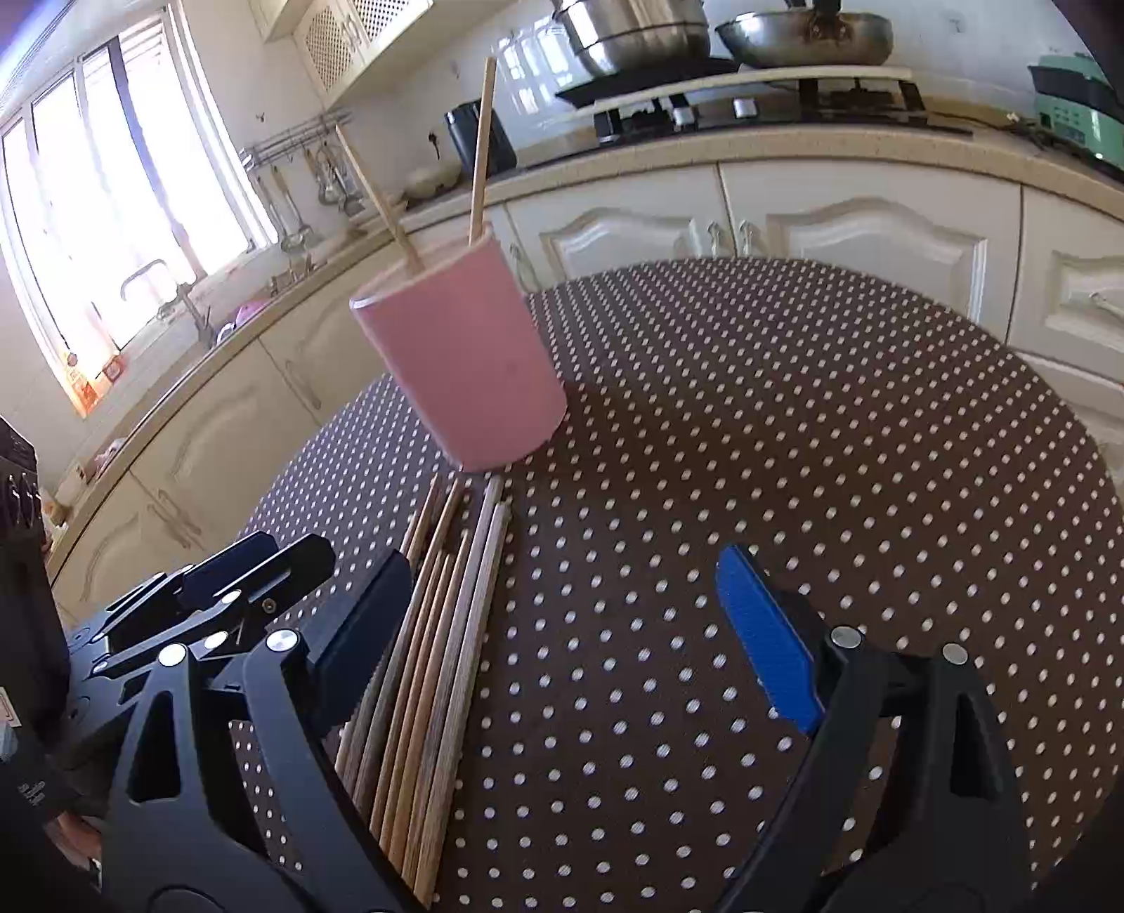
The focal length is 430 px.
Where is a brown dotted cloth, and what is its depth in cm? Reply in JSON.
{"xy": [813, 414], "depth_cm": 18.3}
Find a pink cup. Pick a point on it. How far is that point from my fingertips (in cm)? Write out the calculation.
Where the fingertips would meet: pixel (569, 552), depth ≈ 12.9 cm
Pink cup: pixel (454, 334), depth ≈ 18.9 cm
Ahead = object depth − fingertip depth = 18.9 − 12.9 = 6.0 cm
Right of the fingertips ≈ -5.1 cm
Down from the fingertips ≈ -8.1 cm
Distance = √(ahead² + right² + down²) = √(6.0² + (-5.1)² + (-8.1)²) = 11.3 cm
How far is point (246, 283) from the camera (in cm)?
109.9
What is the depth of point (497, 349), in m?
0.20
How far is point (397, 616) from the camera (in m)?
0.10
